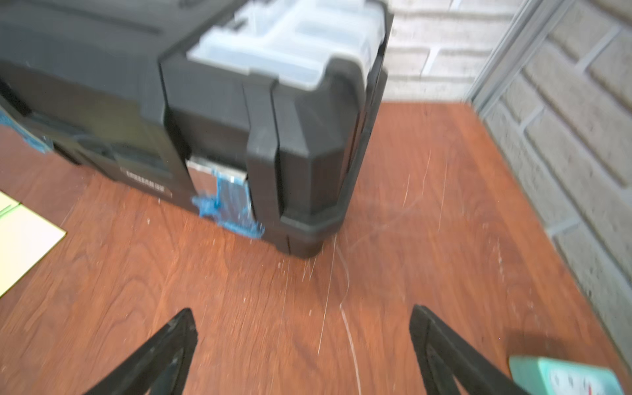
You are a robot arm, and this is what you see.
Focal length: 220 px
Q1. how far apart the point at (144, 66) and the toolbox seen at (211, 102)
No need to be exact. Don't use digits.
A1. Fifty-one millimetres

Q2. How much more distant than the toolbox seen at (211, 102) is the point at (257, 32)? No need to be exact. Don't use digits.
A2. Twenty-seven millimetres

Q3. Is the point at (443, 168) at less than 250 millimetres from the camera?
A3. No

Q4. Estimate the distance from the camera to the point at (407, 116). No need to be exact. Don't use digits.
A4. Three hundred ninety-nine millimetres

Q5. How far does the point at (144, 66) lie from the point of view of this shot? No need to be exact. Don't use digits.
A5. One hundred thirty-seven millimetres

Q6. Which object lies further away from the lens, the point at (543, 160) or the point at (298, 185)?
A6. The point at (543, 160)

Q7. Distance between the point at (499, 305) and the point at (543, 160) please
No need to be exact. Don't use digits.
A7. One hundred eighty-seven millimetres

